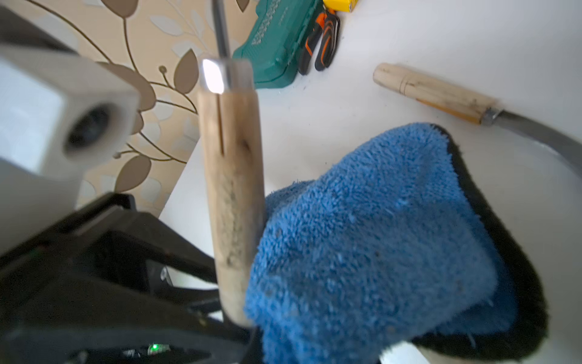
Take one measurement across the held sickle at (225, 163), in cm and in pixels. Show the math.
Actual size ≈ 2.2 cm
Edge pixels: (204, 165), (262, 160)
Apparent size = sqrt((262 - 204)^2 + (165 - 160)^2) = 58 px
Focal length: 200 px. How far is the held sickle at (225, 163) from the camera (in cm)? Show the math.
Depth = focal length * actual size / apparent size = 200 * 2.2 / 58 = 7.6 cm
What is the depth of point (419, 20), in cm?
27.3
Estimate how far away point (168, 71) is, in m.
0.536
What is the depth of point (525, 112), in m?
0.177
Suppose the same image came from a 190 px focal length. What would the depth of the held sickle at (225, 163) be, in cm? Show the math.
Depth = focal length * actual size / apparent size = 190 * 2.2 / 58 = 7.2 cm
